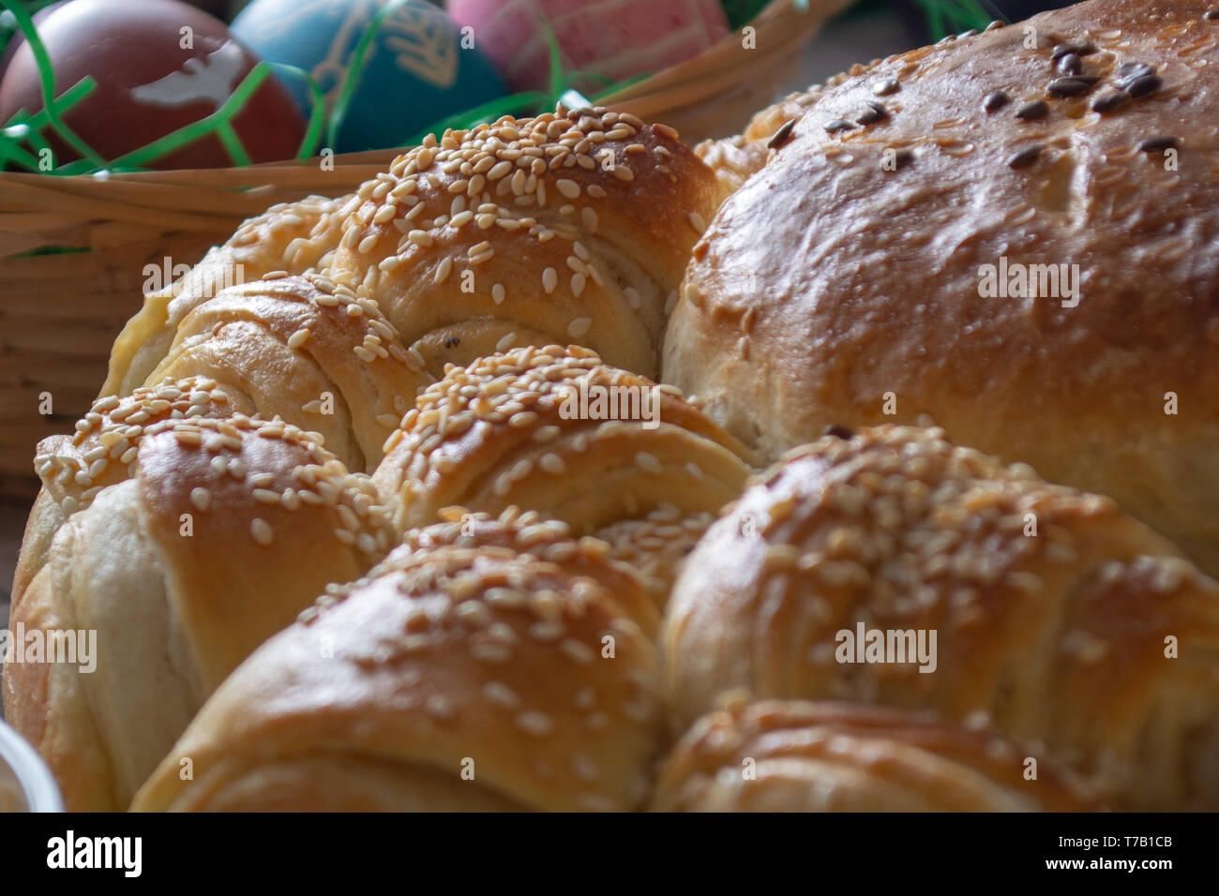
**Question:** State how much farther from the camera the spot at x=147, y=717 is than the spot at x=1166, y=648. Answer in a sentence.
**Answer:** My estimate is 1.4 inches.

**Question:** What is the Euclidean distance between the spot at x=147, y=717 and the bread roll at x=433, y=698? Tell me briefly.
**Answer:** About 2.2 inches.

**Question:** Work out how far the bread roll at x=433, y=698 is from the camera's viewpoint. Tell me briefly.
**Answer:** Approximately 9.0 inches.

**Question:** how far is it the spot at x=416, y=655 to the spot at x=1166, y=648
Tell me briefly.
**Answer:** Estimated: 3.6 inches.

